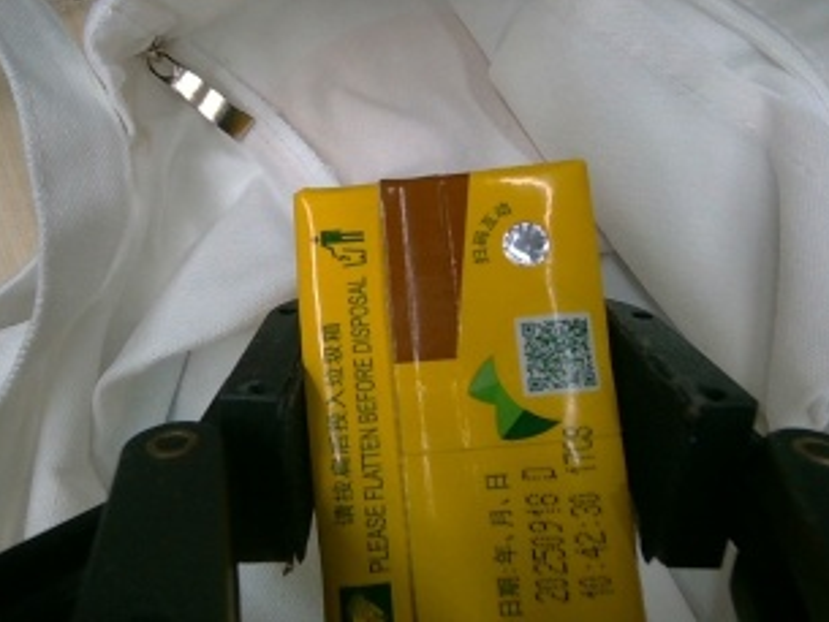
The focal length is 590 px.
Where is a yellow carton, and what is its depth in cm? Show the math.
Location: (474, 506)
Endpoints: (312, 421), (612, 390)
Apparent size = √((612 - 312)² + (421 - 390)²) = 302 px
Actual size ≈ 3.3 cm
Depth = focal length · actual size / apparent size = 590 · 3.3 / 302 = 6.4 cm
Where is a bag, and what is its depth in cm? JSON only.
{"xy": [770, 134], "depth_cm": 16.0}
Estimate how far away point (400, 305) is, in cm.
6.7
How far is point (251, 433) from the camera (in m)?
0.065
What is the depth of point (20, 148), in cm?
19.1
